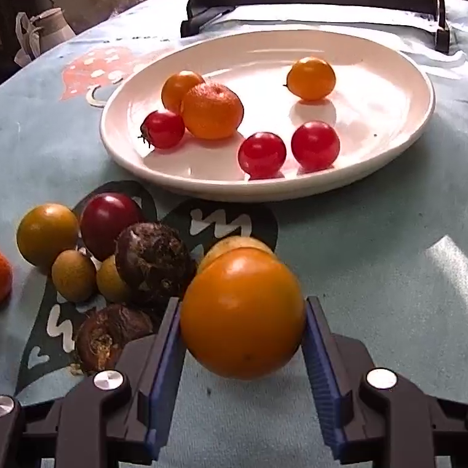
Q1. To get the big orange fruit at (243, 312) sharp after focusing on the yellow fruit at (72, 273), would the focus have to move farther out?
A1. no

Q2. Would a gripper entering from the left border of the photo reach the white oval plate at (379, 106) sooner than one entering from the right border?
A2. no

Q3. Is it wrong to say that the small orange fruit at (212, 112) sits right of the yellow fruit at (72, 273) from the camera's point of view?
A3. no

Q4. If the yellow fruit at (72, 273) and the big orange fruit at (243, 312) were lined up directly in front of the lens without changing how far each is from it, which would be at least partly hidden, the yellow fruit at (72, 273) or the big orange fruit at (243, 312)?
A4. the yellow fruit

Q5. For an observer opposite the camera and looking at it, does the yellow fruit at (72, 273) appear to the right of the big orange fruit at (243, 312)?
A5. yes

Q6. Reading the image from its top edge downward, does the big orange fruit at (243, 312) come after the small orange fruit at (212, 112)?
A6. yes

